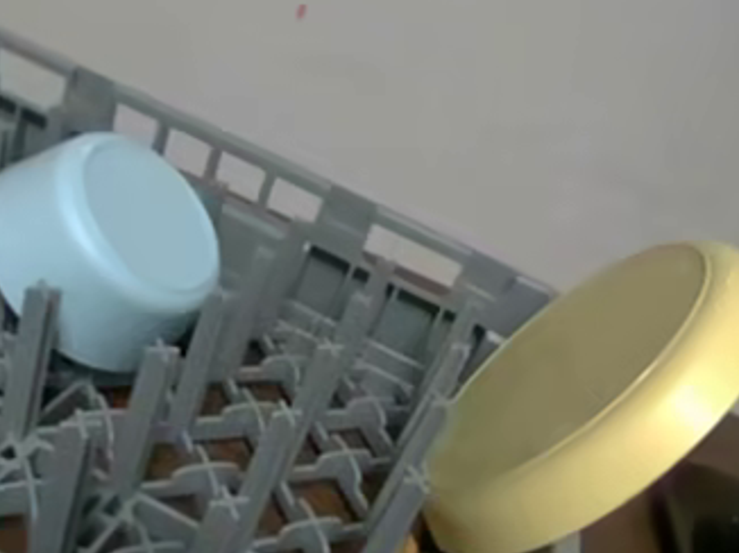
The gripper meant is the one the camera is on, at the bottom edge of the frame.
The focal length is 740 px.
[request] Please estimate the fingertips' distance from the yellow plate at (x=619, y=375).
[reply] around 19.9 centimetres
[request] Could you tell me how far to the left or right the dish rack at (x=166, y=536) is from the fingers?
[reply] left: 7.1 centimetres
[request] How far left/right must the TCP travel to sit in line with the light blue bowl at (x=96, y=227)?
[reply] left: 10.3 centimetres
[request] What's the forward offset of the light blue bowl from the fingertips along the tool axis?
[reply] around 22.5 centimetres
[request] Determine if the end effector, advanced 8 centimetres along its pointing direction, would still be short of the dish rack.
[reply] yes
